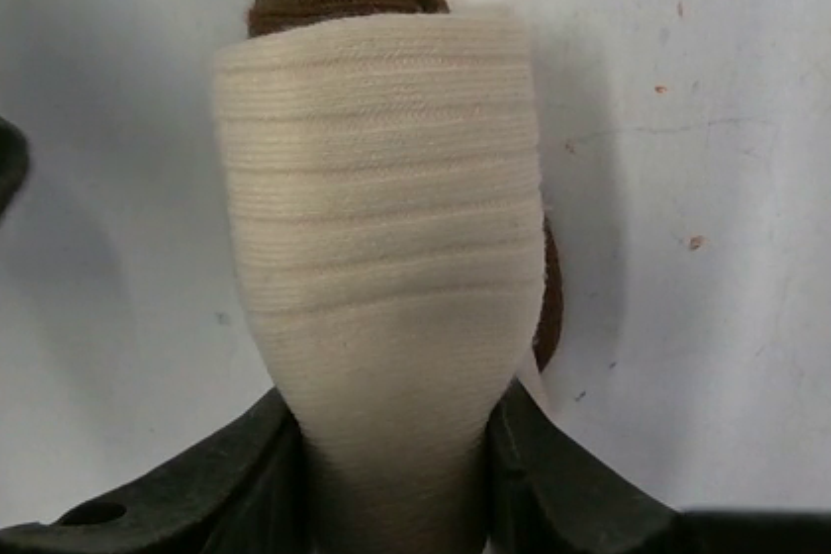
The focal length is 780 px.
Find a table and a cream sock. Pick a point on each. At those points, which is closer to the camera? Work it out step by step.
Table: at (814, 101), depth: about 12.0 cm
Cream sock: at (378, 200), depth: about 9.7 cm
Comparison: 9.7 < 12.0
Closer: cream sock
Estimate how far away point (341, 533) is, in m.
0.11
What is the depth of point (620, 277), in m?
0.14
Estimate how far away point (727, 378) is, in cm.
14.5
